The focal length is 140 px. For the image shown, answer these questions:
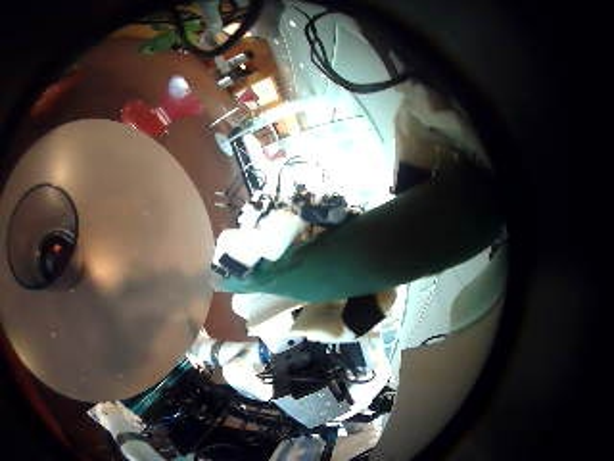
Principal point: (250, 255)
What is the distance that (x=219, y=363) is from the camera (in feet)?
1.357

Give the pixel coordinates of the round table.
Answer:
(116, 327)

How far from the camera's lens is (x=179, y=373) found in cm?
41.9

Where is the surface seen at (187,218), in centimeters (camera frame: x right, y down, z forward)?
(-25.6, -15.4, 54.7)

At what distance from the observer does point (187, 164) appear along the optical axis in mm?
1639

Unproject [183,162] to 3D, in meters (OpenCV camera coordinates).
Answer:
(-0.878, -1.231, 1.574)

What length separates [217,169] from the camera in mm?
2273

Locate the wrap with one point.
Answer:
(413, 231)

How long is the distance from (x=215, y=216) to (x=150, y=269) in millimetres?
1727

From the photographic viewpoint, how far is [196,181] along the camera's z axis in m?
1.755

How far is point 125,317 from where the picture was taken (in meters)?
0.281

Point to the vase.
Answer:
(43, 235)

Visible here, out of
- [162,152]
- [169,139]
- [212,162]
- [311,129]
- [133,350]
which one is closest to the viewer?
[133,350]

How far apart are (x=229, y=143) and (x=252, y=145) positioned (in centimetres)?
64.2

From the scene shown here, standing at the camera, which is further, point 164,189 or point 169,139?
point 169,139

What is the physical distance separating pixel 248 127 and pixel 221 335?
13.295 ft

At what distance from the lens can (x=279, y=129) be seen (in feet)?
11.895

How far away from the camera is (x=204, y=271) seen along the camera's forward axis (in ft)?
1.895

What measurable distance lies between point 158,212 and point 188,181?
0.242m

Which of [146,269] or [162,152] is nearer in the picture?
[146,269]
